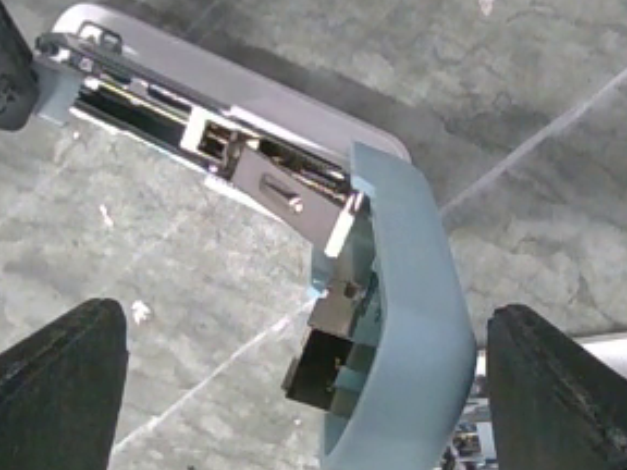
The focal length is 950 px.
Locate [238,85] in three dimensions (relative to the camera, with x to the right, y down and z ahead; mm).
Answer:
(-19, -39, 244)

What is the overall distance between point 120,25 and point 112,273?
72mm

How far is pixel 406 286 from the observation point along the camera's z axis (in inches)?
6.24

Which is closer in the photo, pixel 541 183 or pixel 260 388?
pixel 541 183

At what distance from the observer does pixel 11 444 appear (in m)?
0.101

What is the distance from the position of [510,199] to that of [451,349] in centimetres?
9.5

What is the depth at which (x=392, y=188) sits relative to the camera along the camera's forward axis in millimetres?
199

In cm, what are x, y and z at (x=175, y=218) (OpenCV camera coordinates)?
(-3.9, -0.5, 26.8)

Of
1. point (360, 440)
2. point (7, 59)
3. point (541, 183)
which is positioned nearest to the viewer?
point (360, 440)

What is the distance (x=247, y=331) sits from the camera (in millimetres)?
269

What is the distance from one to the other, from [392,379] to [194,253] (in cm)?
13.4

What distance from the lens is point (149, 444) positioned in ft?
0.946

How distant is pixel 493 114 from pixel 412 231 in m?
0.065

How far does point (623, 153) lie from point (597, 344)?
48 mm

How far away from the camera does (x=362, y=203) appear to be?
0.635ft

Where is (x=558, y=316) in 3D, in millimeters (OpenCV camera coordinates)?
(62, 21, 239)

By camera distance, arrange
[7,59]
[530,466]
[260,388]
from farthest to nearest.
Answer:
[260,388] > [7,59] > [530,466]

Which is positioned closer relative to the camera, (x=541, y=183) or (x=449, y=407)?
(x=449, y=407)

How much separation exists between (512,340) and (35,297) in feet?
0.651

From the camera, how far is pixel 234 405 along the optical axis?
27.6 centimetres

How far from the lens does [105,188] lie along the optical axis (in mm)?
274

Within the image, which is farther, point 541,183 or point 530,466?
point 541,183

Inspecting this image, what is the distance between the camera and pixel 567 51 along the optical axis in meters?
0.224
